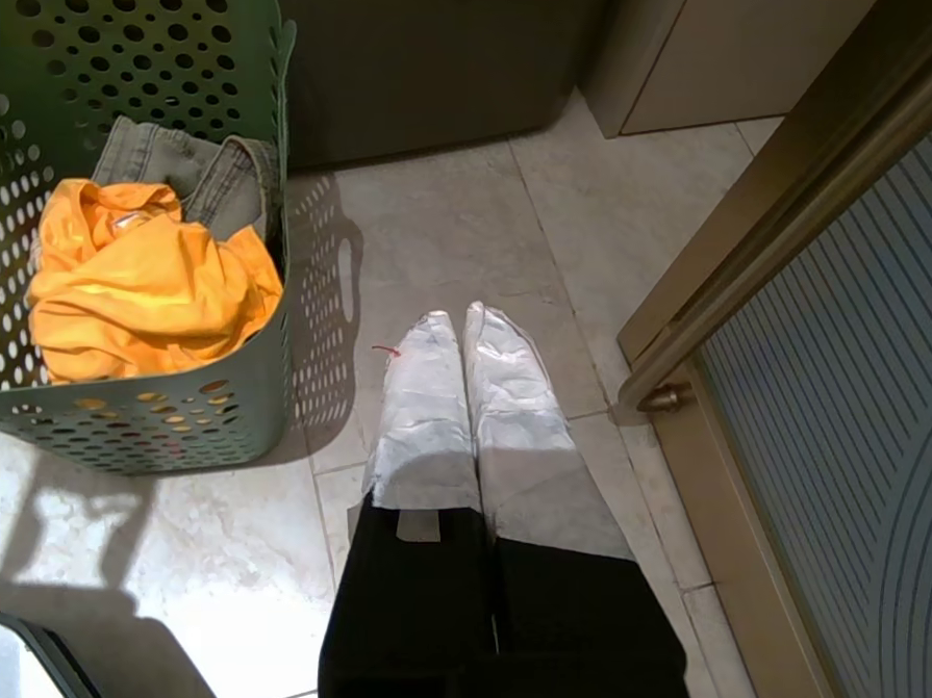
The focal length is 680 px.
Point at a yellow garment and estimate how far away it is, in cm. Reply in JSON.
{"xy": [153, 295], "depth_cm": 56.7}
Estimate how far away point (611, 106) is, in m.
0.87
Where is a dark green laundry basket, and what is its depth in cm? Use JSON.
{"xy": [42, 56], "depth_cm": 60.2}
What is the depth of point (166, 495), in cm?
66.7
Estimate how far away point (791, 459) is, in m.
0.54
